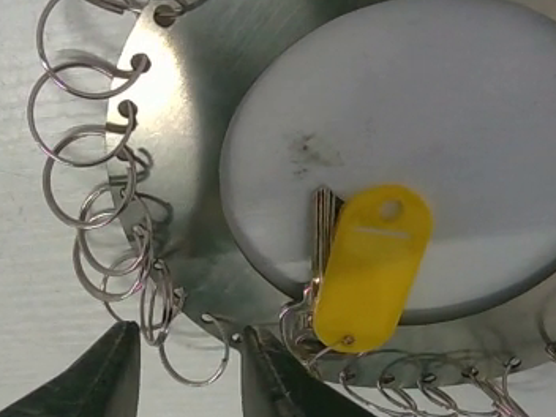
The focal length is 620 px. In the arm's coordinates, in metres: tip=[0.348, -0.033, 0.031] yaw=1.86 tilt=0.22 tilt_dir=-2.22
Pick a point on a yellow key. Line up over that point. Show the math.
Yellow key: pixel (373, 266)
Spot straight below the gripper: (203, 267)
Error right in the image ≈ 0.042 m
Error up in the image ≈ 0.009 m
Image right, in the arm's axes = (cos(yaw), sin(yaw)) = (cos(1.86), sin(1.86)) = (-0.285, 0.958)
Image up, in the arm's axes = (-sin(yaw), cos(yaw)) = (-0.958, -0.285)
Move = error right × image right + error up × image up = 0.042 × (-0.285, 0.958) + 0.009 × (-0.958, -0.285) = (-0.021, 0.038) m
New position = tip + move = (0.348, -0.033) + (-0.021, 0.038) = (0.327, 0.005) m
Length of the move = √((-0.021)² + 0.038²) = 0.043 m
Lined up before the move (within 0.02 m)? 0.043 ≥ 0.02, so no
